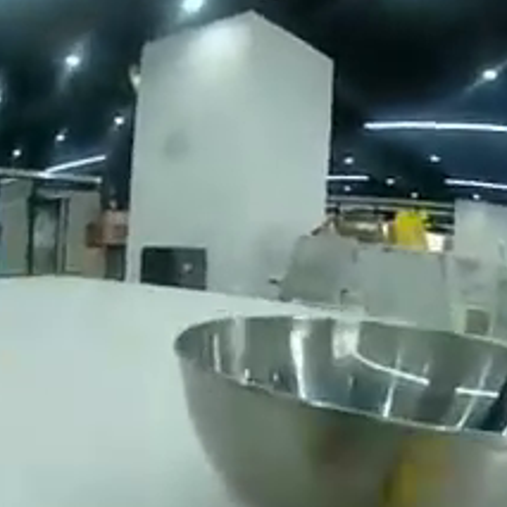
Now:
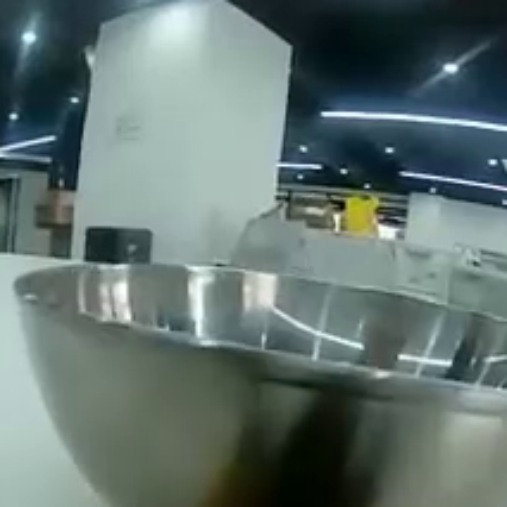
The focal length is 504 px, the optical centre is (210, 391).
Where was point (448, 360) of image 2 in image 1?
[496, 392]
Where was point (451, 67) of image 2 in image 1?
[489, 74]
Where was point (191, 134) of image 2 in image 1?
[240, 153]
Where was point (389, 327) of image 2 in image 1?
[449, 365]
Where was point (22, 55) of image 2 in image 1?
[66, 78]
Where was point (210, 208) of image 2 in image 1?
[262, 226]
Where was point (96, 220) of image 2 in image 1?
[151, 240]
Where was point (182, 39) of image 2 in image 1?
[225, 58]
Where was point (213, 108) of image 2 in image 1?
[259, 126]
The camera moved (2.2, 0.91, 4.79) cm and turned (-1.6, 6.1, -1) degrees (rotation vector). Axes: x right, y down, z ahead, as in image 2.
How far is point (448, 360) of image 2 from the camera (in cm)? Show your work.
Match in image 1: (496, 392)
Lens distortion: too large to triangulate
Depth: about 18.2 cm
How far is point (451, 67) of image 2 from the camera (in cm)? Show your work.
Match in image 1: (489, 74)
Lens distortion: too large to triangulate
Depth: about 325.8 cm
